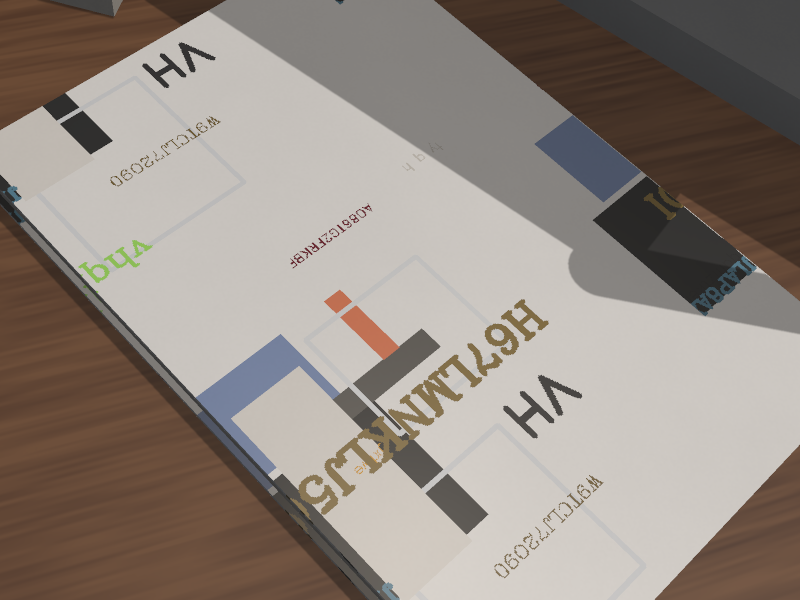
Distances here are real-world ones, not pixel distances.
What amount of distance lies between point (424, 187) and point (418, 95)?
28 mm

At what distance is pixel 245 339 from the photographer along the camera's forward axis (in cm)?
24.8

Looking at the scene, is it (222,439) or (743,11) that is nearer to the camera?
(222,439)

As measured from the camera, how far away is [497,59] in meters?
0.297

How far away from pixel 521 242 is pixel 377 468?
6.6 cm

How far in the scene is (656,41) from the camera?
311 mm

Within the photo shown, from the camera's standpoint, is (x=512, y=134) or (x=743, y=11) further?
(x=743, y=11)

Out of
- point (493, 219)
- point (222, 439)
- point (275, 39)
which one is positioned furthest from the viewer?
point (275, 39)

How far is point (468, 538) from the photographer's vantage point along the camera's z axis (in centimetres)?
23.1

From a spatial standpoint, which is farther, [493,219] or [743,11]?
[743,11]

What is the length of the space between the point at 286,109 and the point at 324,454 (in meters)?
0.090

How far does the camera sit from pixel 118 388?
0.249m

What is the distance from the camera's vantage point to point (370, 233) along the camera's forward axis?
0.266 m

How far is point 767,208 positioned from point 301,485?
5.53 inches

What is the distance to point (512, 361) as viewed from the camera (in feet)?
0.828

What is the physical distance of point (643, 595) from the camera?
0.229 metres

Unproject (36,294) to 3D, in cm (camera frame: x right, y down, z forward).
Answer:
(-8.0, -0.1, 25.9)

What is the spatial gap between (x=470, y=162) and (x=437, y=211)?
0.056 ft

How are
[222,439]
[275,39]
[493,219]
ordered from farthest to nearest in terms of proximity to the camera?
[275,39] → [493,219] → [222,439]

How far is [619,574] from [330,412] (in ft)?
0.217

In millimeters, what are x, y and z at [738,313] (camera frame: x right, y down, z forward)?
(77, 3, 265)

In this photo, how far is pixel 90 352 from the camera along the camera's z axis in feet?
0.830

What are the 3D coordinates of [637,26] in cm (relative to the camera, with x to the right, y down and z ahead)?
(6.3, -7.3, 31.2)
